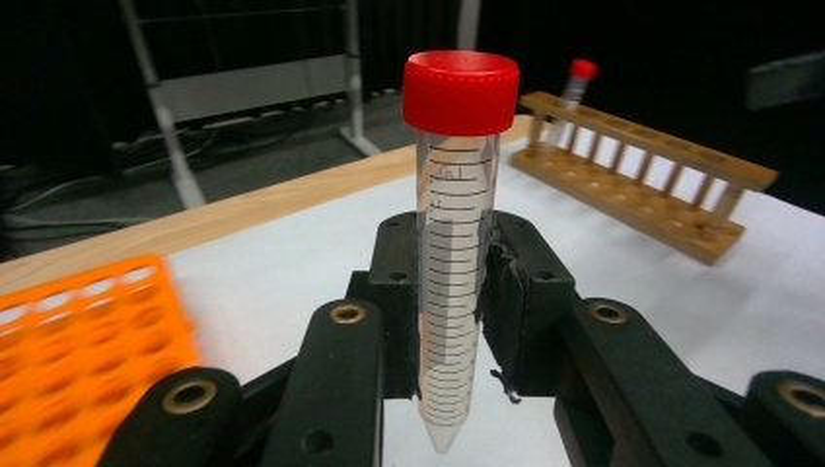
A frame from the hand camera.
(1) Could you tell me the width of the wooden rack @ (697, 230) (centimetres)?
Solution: around 9.1 centimetres
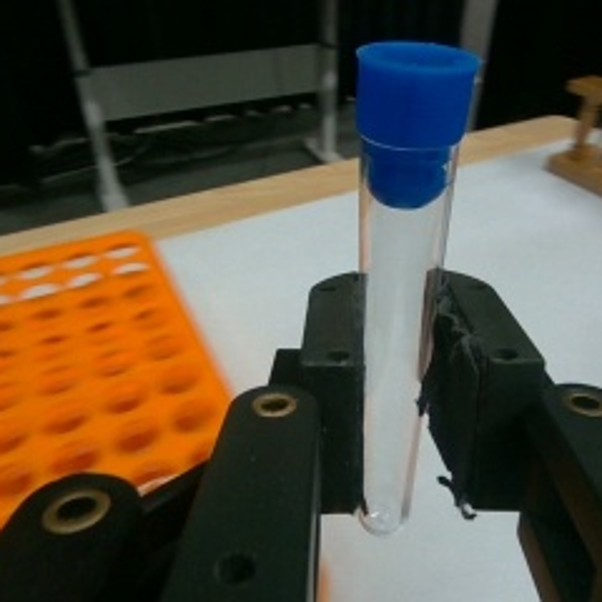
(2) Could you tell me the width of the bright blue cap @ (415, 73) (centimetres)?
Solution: around 1.3 centimetres
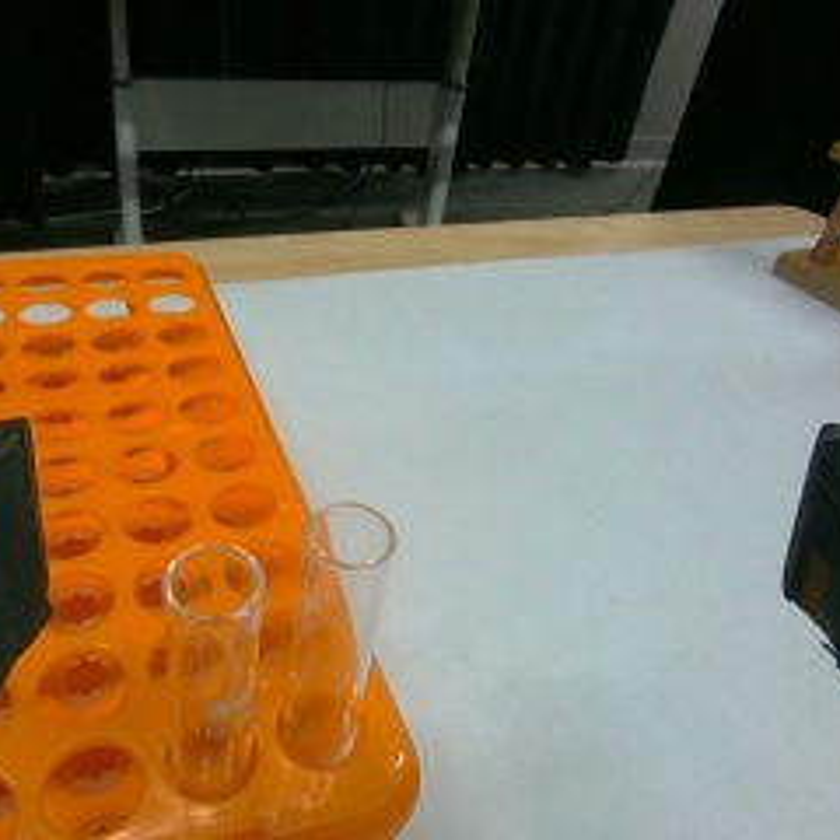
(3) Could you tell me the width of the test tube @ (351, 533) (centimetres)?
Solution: around 1.4 centimetres
